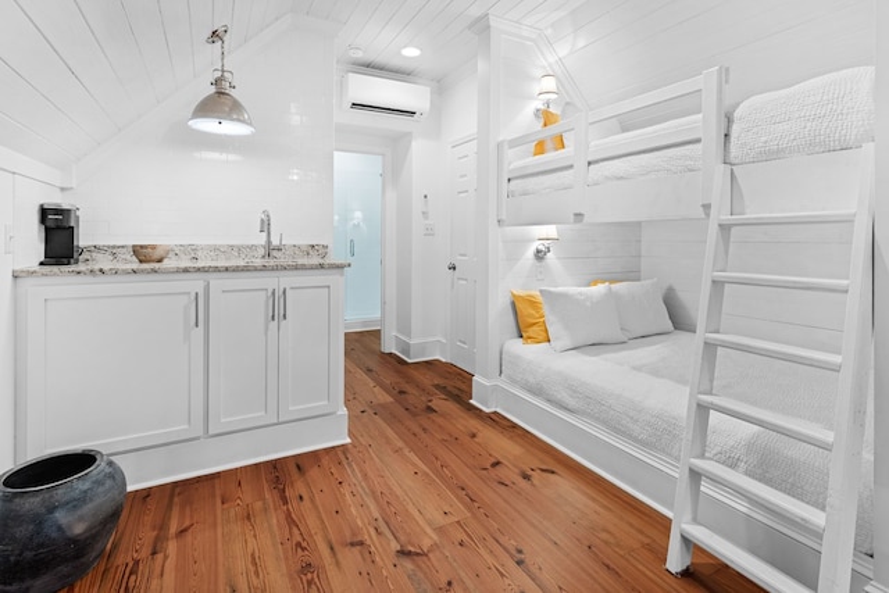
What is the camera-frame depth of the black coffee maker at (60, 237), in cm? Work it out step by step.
Edges: (59, 203), (60, 265)
Actual size across the line of sight ≈ 29.8 cm
Size in the image = √((60 − 59)² + (265 − 203)²) = 62 px
Focal length ≈ 470 px
Depth = focal length × actual size ÷ size in the image = 470 × 29.8 ÷ 62 = 225.9 cm
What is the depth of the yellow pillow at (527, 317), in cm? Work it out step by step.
Edges: (525, 290), (535, 344)
Actual size across the line of sight ≈ 36.7 cm
Size in the image = √((535 − 525)² + (344 − 290)²) = 55 px
Depth = focal length × actual size ÷ size in the image = 470 × 36.7 ÷ 55 = 313.6 cm
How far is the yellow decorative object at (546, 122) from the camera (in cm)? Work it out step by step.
Edges: (547, 108), (538, 155)
Actual size across the line of sight ≈ 32.8 cm
Size in the image = √((547 − 538)² + (155 − 108)²) = 48 px
Depth = focal length × actual size ÷ size in the image = 470 × 32.8 ÷ 48 = 321.2 cm
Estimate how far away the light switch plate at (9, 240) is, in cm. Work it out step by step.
Edges: (8, 224), (8, 254)
Actual size across the line of sight ≈ 12.0 cm
Size in the image = 254 − 224 = 30 px
Depth = focal length × actual size ÷ size in the image = 470 × 12.0 ÷ 30 = 188.0 cm
